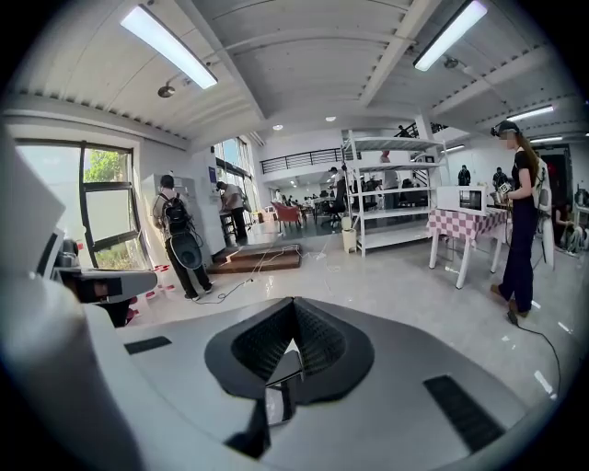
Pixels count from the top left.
Can you tell how far point x=279, y=109 is from the camera? Round it. Tell me briefly. Its depth is about 7ft.
Which one is more distant from the lens: point x=318, y=116 or point x=334, y=207? Tell me briefly. The farther one is point x=334, y=207.
Guess how far point x=208, y=168 is from the lens. Round it. Tell me briefly. 11ft, roughly.
Point x=340, y=109 — depth? Round it. Tell me briefly. 7ft, roughly.
Could you estimate how far point x=255, y=246 is from the camera? Round it. Tell me briefly. The camera is 9ft from point x=255, y=246.
Point x=408, y=249 — depth? Round it. Tell me briefly. I'd estimate 6ft.
